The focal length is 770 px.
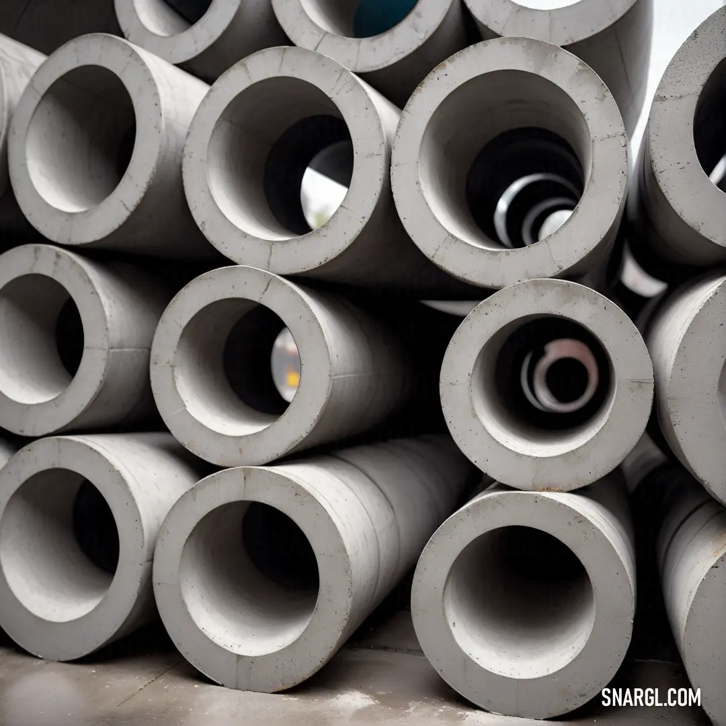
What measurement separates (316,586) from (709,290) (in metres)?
2.46

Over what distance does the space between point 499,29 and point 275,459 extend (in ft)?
8.01

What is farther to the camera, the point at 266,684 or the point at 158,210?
the point at 158,210

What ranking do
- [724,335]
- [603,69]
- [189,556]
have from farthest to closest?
[603,69], [189,556], [724,335]

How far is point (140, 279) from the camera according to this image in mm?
4227

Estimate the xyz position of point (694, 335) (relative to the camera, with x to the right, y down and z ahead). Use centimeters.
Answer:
(127, -11, 294)

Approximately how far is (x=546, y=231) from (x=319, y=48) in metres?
4.81

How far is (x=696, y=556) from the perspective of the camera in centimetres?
310

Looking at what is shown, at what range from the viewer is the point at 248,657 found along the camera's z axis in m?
3.32

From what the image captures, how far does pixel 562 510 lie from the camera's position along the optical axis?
3039mm

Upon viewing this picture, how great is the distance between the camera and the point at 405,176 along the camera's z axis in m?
3.48

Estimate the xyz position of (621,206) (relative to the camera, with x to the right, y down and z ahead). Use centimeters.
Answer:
(109, -66, 325)

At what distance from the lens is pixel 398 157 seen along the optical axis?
3.50 metres

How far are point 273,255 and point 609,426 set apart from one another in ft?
5.56

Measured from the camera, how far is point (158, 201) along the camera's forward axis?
3.83 meters

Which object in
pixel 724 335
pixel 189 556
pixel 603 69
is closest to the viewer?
pixel 724 335

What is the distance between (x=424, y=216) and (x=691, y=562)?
1.84m

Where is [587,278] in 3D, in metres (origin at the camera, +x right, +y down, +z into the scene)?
(1.30, -0.49, 4.45)

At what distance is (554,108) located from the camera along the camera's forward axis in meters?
3.69

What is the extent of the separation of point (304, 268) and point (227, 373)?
1.14m

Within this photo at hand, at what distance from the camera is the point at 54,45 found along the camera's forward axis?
20.0 feet

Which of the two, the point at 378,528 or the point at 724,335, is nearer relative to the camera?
the point at 724,335

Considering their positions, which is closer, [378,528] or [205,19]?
[378,528]
